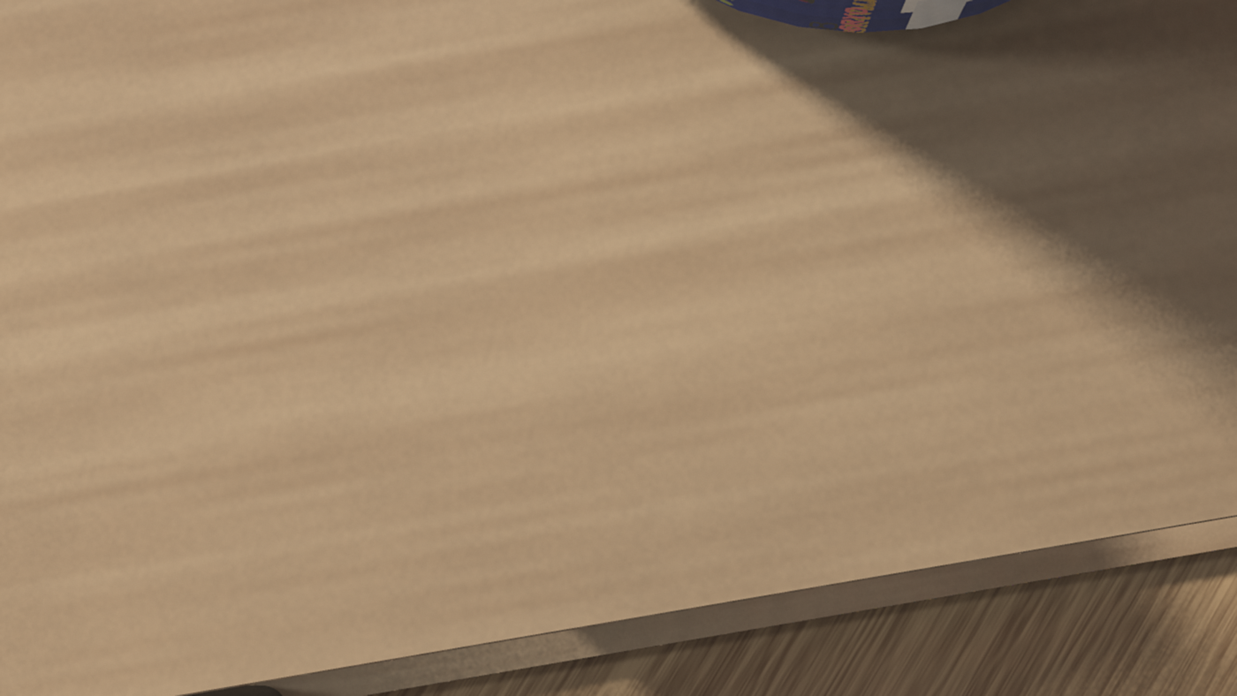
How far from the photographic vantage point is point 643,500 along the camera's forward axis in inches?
7.74

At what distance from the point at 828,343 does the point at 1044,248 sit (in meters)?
0.024

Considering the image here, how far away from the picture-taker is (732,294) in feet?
0.656

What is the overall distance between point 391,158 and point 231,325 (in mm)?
23

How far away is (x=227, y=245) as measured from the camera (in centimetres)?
20.1

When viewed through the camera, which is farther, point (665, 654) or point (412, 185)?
point (665, 654)

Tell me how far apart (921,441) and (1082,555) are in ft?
0.775

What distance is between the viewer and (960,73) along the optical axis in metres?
0.204

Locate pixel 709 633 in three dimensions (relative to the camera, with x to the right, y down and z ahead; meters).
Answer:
(0.019, 0.059, 0.419)

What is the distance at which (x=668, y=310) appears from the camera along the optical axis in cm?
20.0

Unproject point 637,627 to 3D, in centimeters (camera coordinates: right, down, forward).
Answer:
(0.4, 5.8, 41.9)

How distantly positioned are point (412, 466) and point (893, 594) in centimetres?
23.9

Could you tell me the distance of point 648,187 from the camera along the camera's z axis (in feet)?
0.661

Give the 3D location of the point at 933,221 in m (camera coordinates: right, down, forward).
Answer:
(0.031, -0.013, 0.201)

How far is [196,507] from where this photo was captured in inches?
7.73

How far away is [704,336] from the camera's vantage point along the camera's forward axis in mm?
199

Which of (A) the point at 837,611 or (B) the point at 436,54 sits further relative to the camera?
(A) the point at 837,611

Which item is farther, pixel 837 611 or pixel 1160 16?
pixel 837 611

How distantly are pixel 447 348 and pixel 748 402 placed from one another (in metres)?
0.030

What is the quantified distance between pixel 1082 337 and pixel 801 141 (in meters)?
0.034

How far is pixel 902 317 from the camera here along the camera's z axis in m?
0.199
